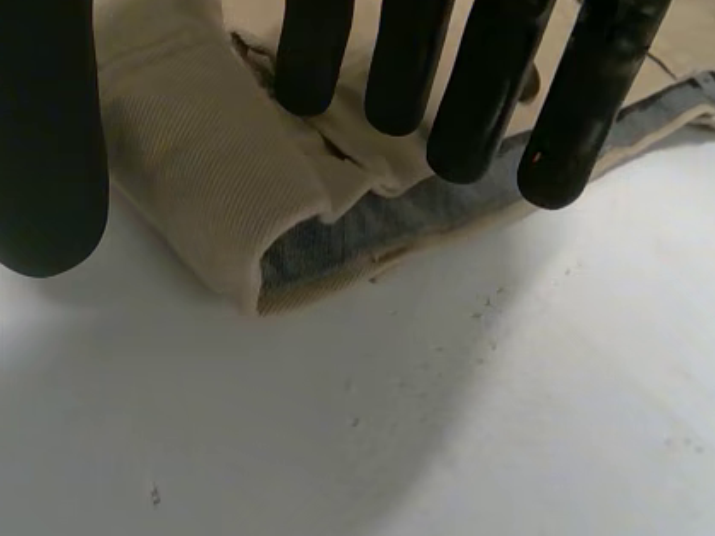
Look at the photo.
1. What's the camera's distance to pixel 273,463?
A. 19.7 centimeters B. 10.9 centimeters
B
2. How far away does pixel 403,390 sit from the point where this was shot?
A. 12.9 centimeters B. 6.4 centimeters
A
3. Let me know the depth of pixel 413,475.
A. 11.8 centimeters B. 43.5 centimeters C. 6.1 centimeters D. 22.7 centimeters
A
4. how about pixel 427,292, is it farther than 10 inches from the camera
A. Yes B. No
B
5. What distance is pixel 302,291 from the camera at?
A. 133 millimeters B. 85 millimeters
A
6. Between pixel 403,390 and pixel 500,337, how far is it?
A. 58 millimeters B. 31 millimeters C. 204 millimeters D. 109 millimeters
B
